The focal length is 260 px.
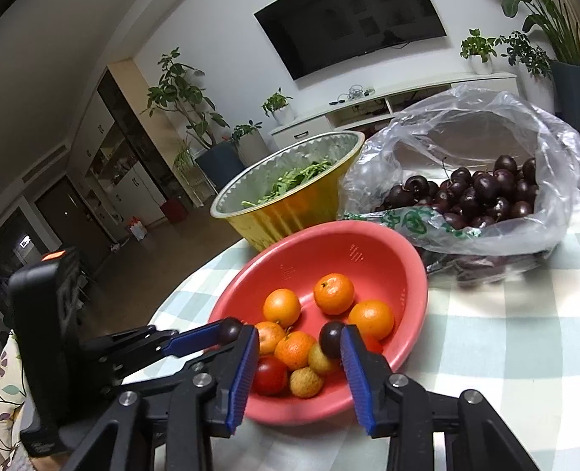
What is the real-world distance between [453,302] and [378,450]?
5.38 inches

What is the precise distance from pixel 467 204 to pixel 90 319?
11.326 ft

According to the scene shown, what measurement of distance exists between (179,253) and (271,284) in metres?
2.125

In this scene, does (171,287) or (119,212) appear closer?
(171,287)

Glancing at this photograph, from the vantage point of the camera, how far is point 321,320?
0.245 m

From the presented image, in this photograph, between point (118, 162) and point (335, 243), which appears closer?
point (335, 243)

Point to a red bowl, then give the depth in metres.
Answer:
(340, 244), 0.258 metres

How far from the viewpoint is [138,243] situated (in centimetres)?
357.5

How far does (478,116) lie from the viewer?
0.630 feet

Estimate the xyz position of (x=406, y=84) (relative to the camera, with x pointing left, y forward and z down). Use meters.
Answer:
(-0.872, 1.600, -1.195)

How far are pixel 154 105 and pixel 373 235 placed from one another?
3.050 m

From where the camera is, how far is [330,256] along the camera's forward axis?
0.880 ft

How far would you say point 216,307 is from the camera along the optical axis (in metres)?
0.246

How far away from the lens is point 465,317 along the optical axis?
0.169m

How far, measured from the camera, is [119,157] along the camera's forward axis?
321.1 cm

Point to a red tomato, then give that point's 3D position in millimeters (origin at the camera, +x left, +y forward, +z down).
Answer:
(269, 375), at (16, 172, 103)

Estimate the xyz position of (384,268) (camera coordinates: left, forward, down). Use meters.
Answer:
(-0.083, 0.217, 0.029)

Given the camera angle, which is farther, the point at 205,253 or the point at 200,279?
the point at 205,253

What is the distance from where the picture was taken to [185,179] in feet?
9.411
